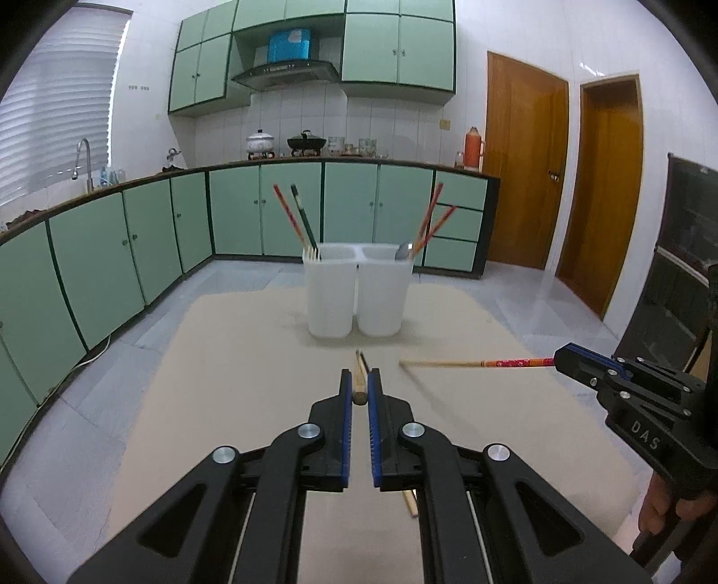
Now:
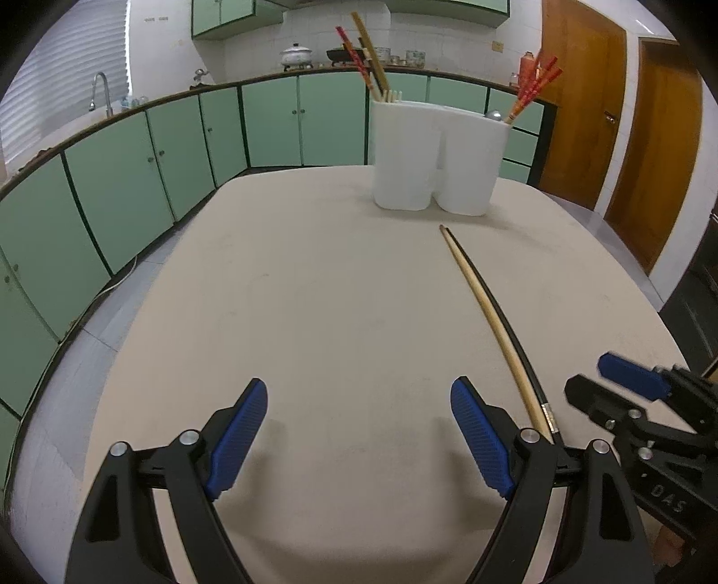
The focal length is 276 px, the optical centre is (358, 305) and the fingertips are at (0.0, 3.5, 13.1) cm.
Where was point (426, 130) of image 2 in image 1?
[343, 279]
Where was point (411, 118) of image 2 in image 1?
[331, 271]
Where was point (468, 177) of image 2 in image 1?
[379, 309]
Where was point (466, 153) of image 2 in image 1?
[375, 291]
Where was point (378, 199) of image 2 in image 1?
[311, 329]
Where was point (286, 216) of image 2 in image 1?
[240, 345]
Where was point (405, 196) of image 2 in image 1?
[330, 328]
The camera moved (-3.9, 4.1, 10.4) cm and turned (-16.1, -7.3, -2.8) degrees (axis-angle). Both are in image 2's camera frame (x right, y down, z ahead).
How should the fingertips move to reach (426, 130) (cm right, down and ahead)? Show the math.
Same point in image 1: (343, 279)
Lens distortion: too large to triangulate
Depth by eye ≈ 22.4 cm
Right of the camera ≈ 6.6 cm
Down from the camera ≈ -17.0 cm
Offset = (right, down, depth) - fingertips = (6.6, -17.0, 22.4) - (0.0, 3.5, 13.1) = (6.6, -20.5, 9.3) cm
Between the fingers? no
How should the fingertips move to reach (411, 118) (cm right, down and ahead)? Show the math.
Same point in image 1: (331, 271)
Lens distortion: too large to triangulate
Depth by eye ≈ 21.4 cm
Right of the camera ≈ 5.0 cm
Down from the camera ≈ -17.7 cm
Offset = (right, down, depth) - fingertips = (5.0, -17.7, 21.4) - (0.0, 3.5, 13.1) = (5.0, -21.2, 8.3) cm
Between the fingers? no
